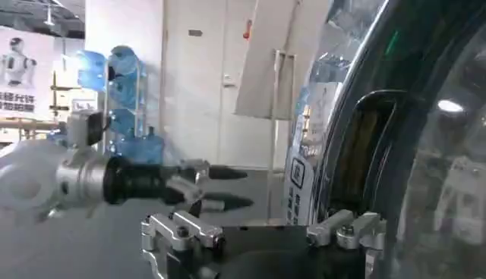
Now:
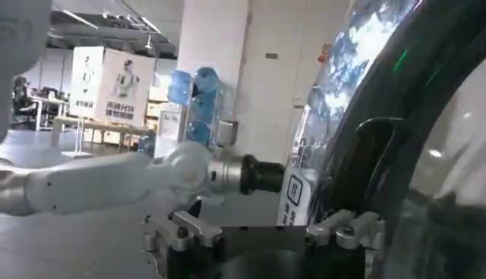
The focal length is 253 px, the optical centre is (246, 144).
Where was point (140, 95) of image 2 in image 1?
[40, 82]
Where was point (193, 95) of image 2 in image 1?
[109, 79]
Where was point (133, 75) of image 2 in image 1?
[25, 57]
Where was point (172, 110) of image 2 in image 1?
[86, 97]
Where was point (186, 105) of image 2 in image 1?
[102, 90]
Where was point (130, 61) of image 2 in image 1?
[19, 39]
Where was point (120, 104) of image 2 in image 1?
[12, 93]
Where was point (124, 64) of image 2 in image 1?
[9, 43]
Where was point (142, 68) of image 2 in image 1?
[38, 48]
